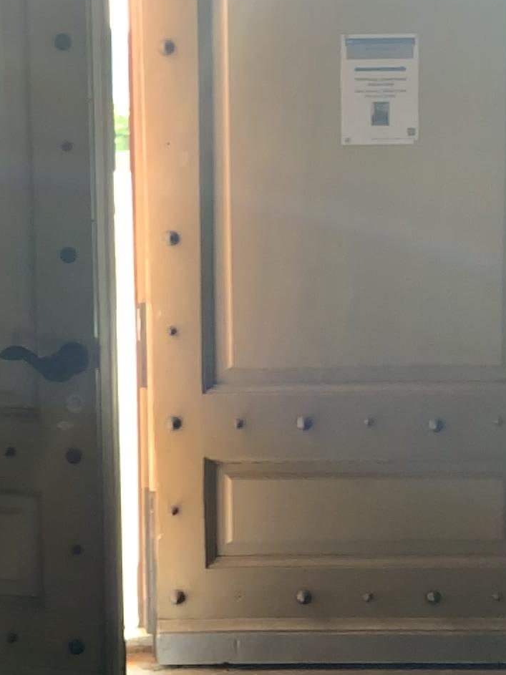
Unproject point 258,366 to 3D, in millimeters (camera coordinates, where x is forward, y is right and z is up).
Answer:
(3238, 15, -78)

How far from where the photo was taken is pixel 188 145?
3126mm

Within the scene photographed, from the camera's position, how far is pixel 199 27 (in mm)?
3057

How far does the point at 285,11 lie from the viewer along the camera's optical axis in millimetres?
3032

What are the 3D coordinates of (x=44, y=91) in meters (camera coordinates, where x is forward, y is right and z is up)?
(2.79, -0.51, 0.60)

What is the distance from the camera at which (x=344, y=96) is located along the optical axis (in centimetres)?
307

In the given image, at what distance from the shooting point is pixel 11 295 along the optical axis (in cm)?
293

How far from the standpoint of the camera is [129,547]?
343 centimetres

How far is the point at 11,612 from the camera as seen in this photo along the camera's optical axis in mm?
3108

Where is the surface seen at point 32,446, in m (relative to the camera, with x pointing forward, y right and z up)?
(2.98, -0.56, -0.28)

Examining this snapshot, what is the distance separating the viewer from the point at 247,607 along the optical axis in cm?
336

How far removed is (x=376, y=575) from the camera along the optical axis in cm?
333

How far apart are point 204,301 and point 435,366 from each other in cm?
67
